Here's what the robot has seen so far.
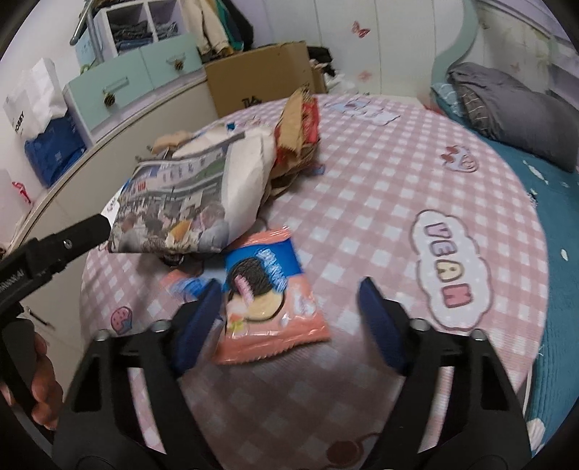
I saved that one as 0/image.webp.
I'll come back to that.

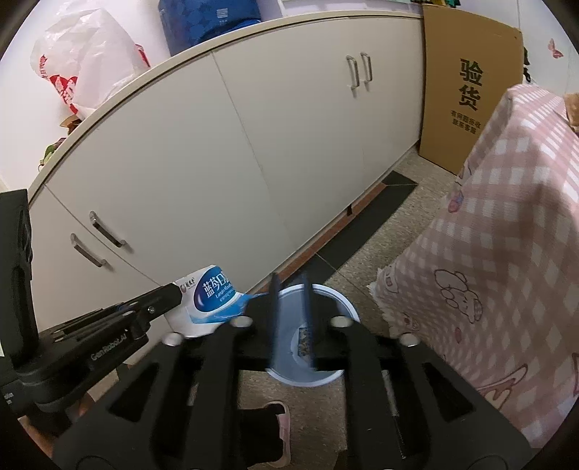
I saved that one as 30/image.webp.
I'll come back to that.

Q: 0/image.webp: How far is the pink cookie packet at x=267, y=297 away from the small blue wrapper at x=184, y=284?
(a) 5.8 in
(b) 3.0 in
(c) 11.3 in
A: b
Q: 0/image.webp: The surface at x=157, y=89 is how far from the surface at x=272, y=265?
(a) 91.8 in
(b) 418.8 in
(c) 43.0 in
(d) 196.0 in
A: c
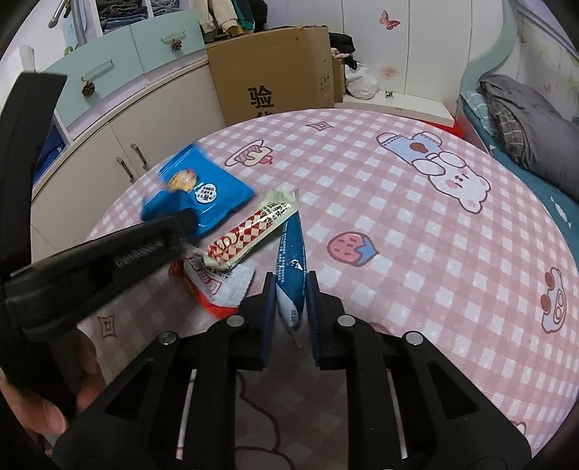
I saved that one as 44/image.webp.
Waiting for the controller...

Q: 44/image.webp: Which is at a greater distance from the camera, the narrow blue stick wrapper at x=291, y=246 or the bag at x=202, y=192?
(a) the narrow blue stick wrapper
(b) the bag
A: b
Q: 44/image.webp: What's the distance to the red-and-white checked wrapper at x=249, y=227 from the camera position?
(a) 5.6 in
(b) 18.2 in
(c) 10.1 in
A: a
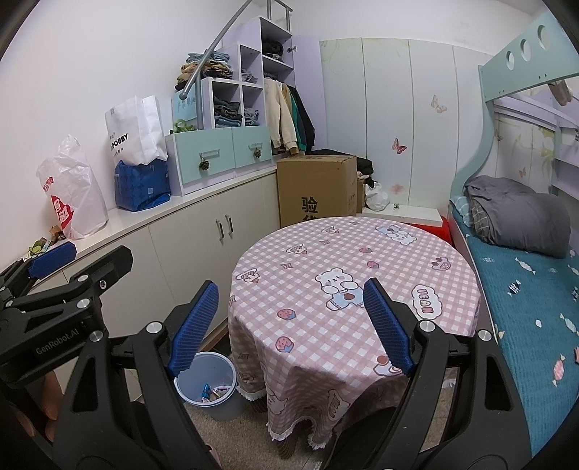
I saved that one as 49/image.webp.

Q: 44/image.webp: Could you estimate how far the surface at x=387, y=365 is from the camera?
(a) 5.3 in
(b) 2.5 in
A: b
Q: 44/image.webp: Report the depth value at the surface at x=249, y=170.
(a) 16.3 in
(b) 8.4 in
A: b
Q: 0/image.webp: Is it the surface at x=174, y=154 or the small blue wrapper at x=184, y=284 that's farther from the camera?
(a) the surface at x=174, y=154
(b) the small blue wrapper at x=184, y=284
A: a
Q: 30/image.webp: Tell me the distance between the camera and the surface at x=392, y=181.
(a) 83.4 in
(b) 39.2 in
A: b
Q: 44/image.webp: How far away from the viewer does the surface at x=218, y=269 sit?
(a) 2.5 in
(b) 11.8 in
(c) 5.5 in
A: c
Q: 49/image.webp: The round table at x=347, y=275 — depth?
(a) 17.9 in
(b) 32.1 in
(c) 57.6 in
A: a
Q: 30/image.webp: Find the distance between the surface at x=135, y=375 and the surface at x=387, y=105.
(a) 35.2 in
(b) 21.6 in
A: a
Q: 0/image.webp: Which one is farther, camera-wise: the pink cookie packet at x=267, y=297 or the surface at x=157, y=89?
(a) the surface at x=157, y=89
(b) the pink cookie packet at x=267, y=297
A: a
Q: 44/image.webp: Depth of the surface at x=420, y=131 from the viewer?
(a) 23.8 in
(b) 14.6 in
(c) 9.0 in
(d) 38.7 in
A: c
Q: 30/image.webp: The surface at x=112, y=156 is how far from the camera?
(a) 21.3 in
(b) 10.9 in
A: b
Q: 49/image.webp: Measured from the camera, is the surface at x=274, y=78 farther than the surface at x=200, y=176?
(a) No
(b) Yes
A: b
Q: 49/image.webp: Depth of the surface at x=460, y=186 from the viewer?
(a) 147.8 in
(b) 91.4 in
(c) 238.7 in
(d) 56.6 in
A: d
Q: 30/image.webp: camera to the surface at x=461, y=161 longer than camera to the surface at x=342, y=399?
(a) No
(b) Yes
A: b
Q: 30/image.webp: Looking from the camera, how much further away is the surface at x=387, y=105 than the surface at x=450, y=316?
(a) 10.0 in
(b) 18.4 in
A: b
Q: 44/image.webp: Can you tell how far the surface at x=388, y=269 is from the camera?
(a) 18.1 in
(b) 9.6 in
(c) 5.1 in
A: c
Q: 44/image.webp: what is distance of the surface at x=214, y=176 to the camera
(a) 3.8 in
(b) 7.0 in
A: b
